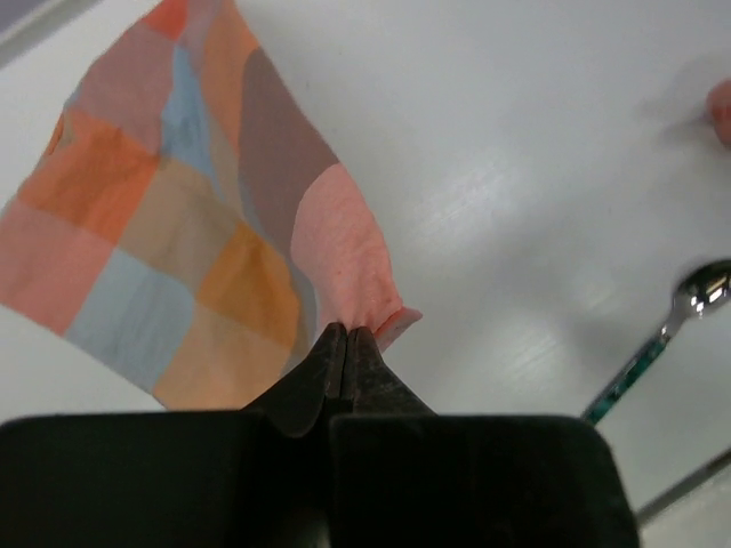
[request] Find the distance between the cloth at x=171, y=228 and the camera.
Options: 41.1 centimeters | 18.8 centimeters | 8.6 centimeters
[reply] 41.1 centimeters
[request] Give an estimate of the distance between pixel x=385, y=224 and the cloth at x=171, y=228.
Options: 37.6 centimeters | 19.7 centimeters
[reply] 19.7 centimeters
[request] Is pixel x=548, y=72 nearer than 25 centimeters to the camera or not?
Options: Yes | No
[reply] No
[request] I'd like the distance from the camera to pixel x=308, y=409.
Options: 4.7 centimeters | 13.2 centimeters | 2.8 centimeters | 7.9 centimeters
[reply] 7.9 centimeters
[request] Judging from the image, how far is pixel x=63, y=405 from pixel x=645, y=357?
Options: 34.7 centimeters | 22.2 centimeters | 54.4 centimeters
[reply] 54.4 centimeters
